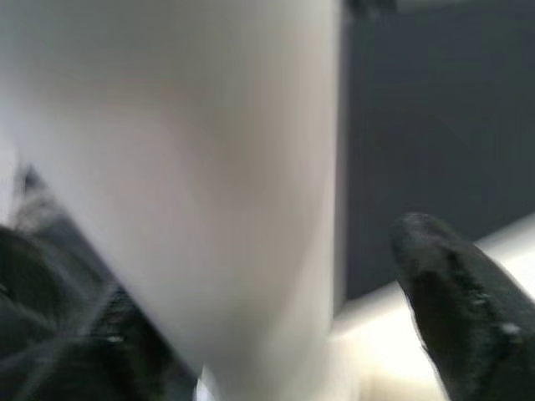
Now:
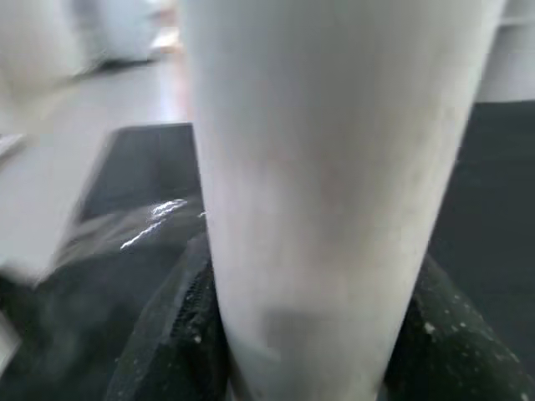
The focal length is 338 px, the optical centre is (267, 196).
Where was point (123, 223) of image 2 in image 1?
hidden
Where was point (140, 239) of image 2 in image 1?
hidden
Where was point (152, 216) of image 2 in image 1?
hidden
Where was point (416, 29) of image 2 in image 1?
out of view
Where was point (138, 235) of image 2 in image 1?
hidden
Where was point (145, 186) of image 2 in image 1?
hidden
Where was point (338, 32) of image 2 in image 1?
out of view
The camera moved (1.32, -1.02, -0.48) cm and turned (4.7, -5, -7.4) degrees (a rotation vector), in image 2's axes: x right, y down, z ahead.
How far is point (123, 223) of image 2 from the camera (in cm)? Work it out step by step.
Same point in image 1: hidden, so can't triangulate
Estimated depth ≈ 23.8 cm
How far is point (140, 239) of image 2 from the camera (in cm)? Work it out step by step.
Same point in image 1: hidden, so can't triangulate
Estimated depth ≈ 22.4 cm
